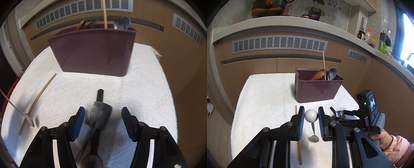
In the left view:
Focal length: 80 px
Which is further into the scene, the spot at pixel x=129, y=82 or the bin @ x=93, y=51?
The spot at pixel x=129, y=82.
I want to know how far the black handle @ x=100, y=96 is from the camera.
14.8 cm.
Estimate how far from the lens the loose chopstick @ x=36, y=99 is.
14.8 cm.
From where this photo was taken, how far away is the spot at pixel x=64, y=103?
14.3 cm.
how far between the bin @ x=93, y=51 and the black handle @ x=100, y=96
8.4 cm.
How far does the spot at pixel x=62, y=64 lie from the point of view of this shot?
17.8 cm.
